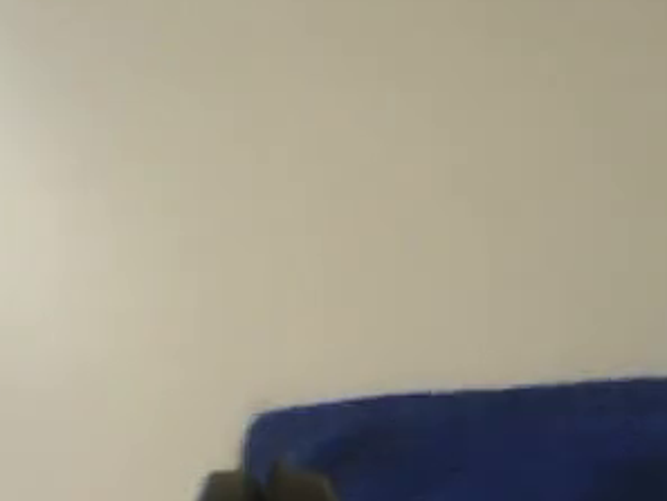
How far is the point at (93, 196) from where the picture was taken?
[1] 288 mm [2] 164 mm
1
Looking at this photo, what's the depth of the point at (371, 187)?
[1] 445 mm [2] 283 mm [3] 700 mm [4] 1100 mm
2
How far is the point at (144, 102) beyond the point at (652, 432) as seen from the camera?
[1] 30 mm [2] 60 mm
2
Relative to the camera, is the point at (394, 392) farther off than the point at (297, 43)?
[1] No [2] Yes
1
